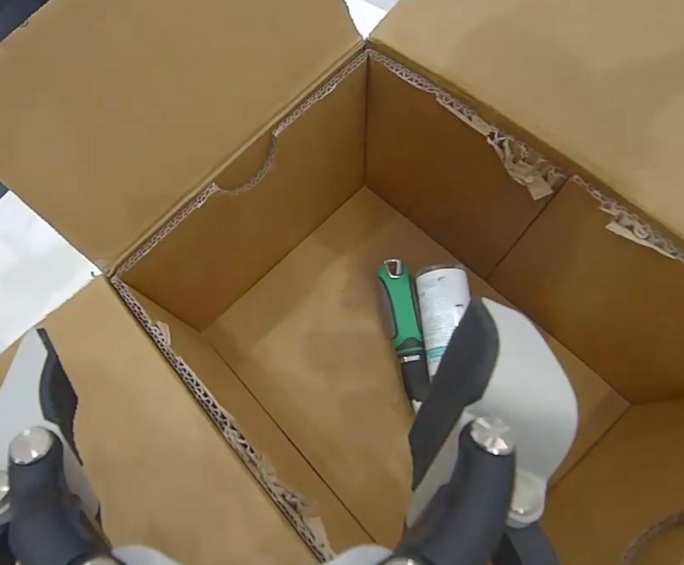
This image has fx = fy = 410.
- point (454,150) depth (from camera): 11.7 inches
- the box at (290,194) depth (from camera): 13.2 inches
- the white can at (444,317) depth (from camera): 13.3 inches
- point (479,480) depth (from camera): 2.9 inches
